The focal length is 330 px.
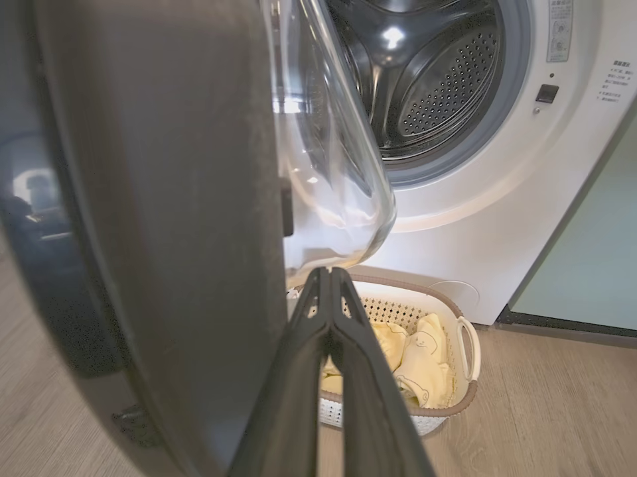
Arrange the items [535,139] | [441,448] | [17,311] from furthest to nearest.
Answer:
[17,311], [441,448], [535,139]

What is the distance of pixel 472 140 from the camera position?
45.9 centimetres

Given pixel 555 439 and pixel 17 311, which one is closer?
pixel 555 439

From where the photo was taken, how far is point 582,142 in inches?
16.33

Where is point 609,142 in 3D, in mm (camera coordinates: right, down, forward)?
(391, -129, 408)

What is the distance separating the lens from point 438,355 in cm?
52.9

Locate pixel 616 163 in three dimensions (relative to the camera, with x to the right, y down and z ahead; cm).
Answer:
(41.4, -10.4, 42.2)

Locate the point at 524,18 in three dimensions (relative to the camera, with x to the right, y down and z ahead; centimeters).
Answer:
(24.3, -26.0, 35.9)

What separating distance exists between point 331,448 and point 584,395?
495 mm

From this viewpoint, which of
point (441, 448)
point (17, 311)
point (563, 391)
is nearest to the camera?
point (441, 448)

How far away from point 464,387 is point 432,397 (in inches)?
1.90

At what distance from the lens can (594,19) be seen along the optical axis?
0.33 metres

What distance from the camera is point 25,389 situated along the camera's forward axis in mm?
576

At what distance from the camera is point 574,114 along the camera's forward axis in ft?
1.30

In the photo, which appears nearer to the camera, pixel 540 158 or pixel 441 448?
pixel 540 158

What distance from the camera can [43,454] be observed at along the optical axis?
49.9 centimetres

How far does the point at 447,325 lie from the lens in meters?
0.56

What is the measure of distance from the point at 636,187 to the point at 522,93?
0.23m

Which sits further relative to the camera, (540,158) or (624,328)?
(624,328)

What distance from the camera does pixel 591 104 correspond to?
15.07 inches

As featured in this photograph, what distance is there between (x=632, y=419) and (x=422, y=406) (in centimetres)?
45.4

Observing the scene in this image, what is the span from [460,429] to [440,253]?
0.30 metres

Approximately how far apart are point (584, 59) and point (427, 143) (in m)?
0.22
